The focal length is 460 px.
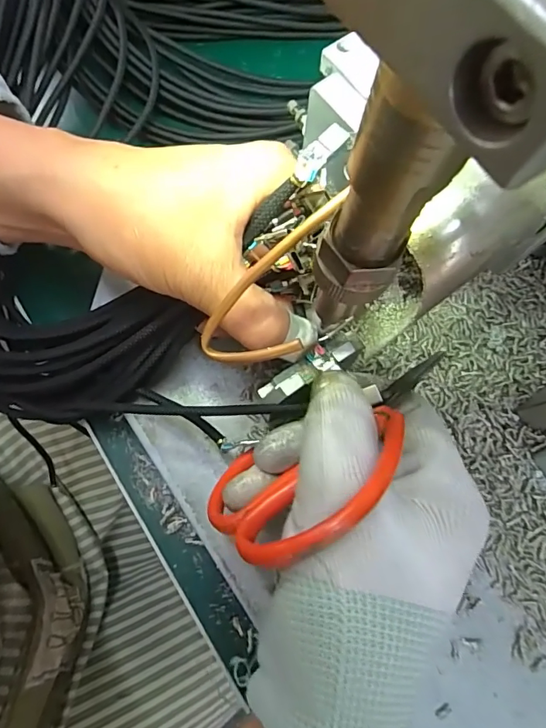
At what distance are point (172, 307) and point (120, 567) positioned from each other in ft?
1.20

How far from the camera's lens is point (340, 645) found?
12.4 cm

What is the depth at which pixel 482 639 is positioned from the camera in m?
0.20

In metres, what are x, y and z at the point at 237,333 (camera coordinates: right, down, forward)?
(-0.013, -0.011, 0.168)

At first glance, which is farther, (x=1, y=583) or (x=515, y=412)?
(x=1, y=583)

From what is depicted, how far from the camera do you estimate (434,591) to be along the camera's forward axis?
0.448ft

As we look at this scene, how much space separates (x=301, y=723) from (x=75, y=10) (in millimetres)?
336

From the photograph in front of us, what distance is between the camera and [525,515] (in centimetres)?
21.6

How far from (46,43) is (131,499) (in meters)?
0.25

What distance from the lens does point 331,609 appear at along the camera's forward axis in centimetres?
12.8

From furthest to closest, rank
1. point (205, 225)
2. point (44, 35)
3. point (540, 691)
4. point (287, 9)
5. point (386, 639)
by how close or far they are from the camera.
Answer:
point (287, 9), point (44, 35), point (540, 691), point (205, 225), point (386, 639)

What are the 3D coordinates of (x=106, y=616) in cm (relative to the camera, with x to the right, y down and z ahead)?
(-14.5, 22.1, 39.9)

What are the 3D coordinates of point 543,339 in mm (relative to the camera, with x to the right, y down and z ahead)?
(143, -13, 241)

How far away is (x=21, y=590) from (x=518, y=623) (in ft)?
1.03

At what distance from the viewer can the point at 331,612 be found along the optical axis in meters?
0.13

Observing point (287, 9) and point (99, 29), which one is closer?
point (99, 29)

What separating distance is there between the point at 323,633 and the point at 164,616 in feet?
1.07

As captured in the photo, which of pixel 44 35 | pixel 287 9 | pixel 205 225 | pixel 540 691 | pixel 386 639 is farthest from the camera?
pixel 287 9

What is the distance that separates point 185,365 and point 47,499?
0.26 meters

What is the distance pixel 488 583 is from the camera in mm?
210

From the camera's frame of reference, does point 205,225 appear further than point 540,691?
No

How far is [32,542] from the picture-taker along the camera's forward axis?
14.17 inches

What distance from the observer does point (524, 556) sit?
0.21 meters
